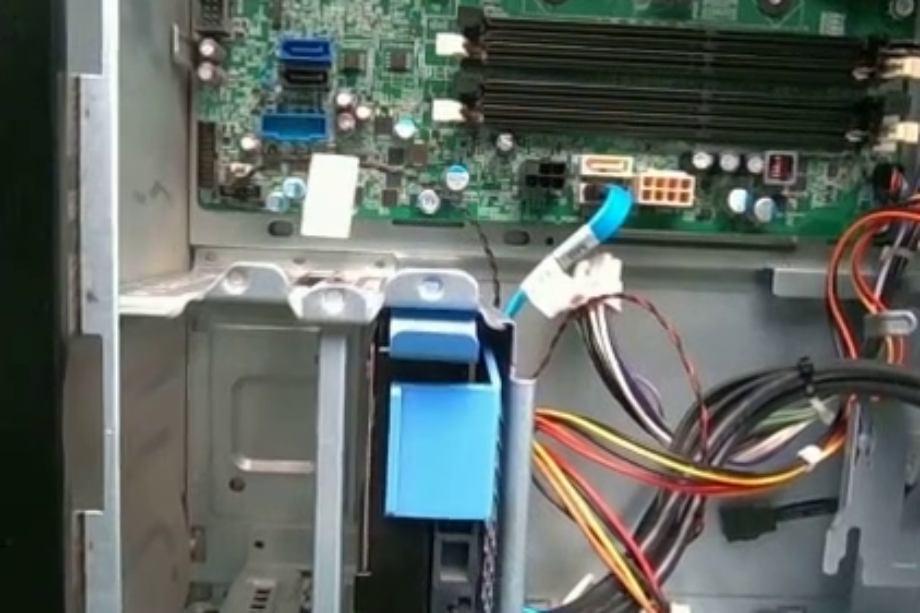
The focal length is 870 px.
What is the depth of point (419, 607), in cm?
17.4
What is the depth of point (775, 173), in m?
0.293
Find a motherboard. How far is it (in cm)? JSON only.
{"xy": [517, 7], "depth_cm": 28.9}
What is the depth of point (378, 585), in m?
0.173
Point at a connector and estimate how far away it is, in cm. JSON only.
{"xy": [668, 188], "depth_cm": 28.9}
